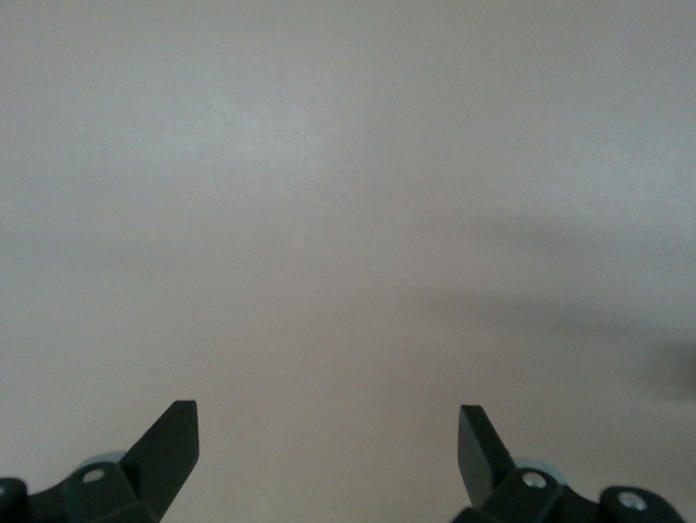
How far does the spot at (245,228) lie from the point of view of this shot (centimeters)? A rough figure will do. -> ~58 cm
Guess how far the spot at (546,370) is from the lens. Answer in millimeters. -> ~576 mm
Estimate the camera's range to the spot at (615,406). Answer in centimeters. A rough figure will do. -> ~58 cm
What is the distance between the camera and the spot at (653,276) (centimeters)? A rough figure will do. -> ~54 cm
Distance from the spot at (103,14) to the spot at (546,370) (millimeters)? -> ~724 mm
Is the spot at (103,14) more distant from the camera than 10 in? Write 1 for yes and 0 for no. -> 1
